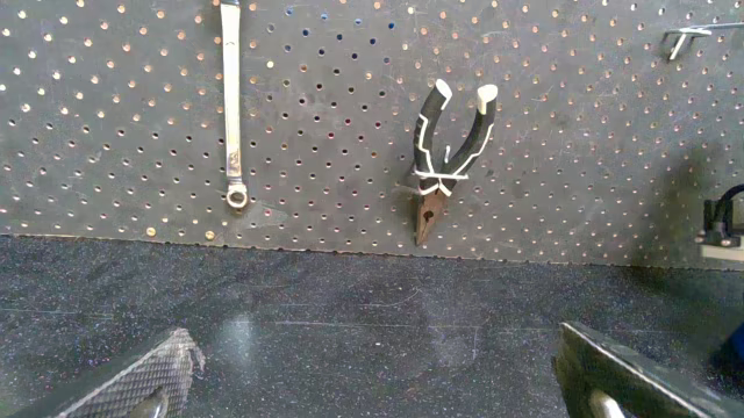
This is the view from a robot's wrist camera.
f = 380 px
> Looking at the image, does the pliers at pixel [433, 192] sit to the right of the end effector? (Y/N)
Y
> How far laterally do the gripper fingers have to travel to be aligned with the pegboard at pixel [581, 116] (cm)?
right: 17.6 centimetres
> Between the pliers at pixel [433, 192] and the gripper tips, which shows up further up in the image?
the pliers at pixel [433, 192]
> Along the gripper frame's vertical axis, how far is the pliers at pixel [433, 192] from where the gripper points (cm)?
down: 5.9 centimetres
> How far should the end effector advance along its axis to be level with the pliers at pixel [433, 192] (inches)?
9.3 inches
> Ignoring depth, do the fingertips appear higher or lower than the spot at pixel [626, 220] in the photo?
lower
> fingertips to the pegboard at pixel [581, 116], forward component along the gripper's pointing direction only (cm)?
27.6 centimetres
